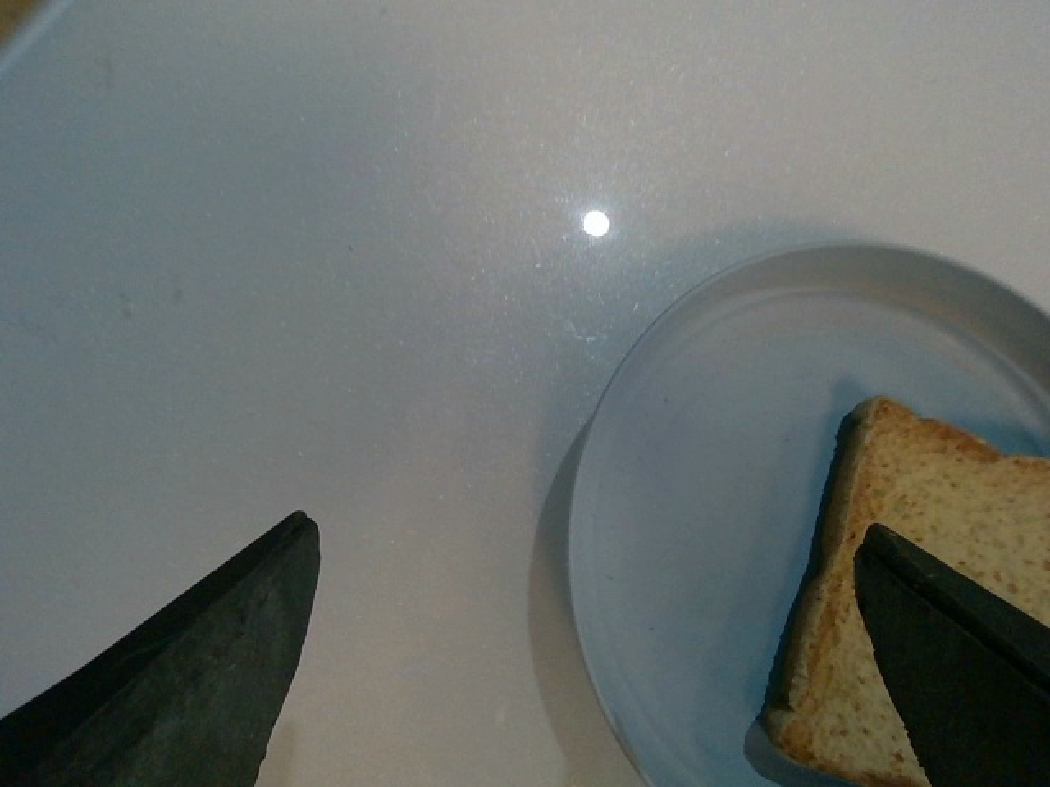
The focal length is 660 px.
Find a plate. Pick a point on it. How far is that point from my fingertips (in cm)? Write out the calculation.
Where the fingertips would meet: at (581, 540), depth: about 10.2 cm
Plate: at (709, 446), depth: about 22.1 cm
Forward = object depth - fingertip depth = 22.1 - 10.2 = 11.9 cm
Right of the fingertips: about 5.4 cm
Down from the fingertips: about -0.6 cm
Straight-line distance = sqrt(forward^2 + right^2 + down^2) = sqrt(11.9^2 + 5.4^2 + (-0.6)^2) = 13.1 cm
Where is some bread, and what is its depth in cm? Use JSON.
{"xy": [913, 474], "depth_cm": 20.4}
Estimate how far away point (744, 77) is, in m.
0.259
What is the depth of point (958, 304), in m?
0.226
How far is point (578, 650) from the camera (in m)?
0.211
